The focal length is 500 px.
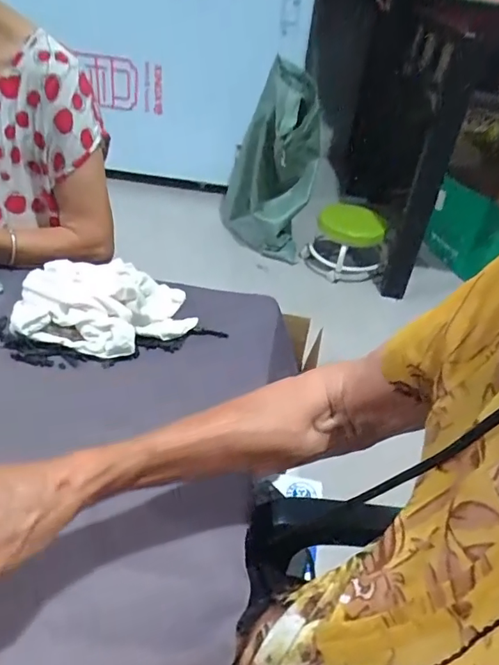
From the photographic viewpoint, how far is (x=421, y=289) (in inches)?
73.24

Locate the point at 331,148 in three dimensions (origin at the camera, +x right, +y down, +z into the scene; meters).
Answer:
(0.356, -0.806, 2.186)

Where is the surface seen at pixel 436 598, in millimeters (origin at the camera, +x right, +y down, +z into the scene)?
(91, 129, 243)

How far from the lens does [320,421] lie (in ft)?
1.26

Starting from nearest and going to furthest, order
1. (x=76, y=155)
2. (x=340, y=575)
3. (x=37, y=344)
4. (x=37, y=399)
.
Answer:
(x=340, y=575) < (x=37, y=399) < (x=37, y=344) < (x=76, y=155)

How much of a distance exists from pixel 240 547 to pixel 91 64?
6.543 ft

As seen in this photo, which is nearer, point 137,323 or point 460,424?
point 460,424

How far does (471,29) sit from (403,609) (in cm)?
163.3

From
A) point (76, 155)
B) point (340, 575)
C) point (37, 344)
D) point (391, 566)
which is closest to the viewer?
point (391, 566)

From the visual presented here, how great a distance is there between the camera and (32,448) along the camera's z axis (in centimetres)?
51.3

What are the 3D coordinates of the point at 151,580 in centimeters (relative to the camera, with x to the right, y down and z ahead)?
(-7.6, 19.3, 38.9)

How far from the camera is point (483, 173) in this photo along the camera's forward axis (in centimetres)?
186.2

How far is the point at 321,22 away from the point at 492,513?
7.143 ft

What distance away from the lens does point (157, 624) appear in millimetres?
366

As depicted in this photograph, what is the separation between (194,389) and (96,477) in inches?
12.30

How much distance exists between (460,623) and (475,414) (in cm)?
10.8

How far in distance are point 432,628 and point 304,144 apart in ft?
5.40

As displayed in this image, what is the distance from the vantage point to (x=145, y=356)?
23.86 inches

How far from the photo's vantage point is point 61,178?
690mm

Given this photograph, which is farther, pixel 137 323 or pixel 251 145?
pixel 251 145

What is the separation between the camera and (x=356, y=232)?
186.8 cm

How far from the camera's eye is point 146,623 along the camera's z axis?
0.37m

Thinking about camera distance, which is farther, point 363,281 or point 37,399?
point 363,281
